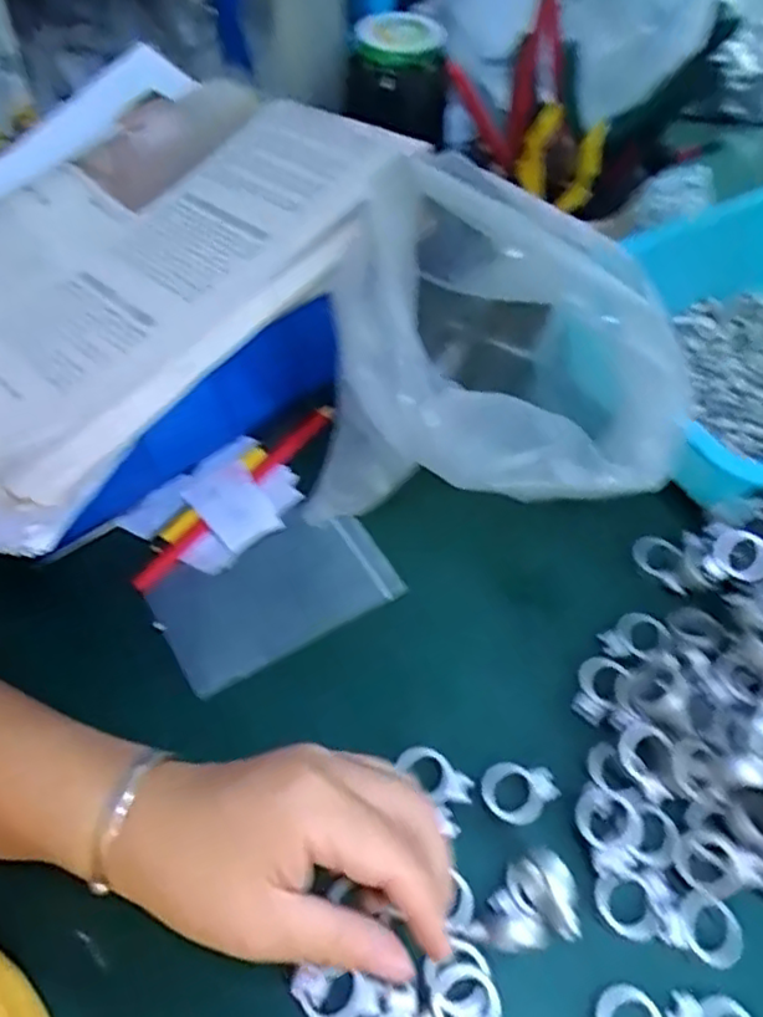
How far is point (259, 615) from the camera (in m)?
0.410
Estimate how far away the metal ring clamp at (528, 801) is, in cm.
34.6
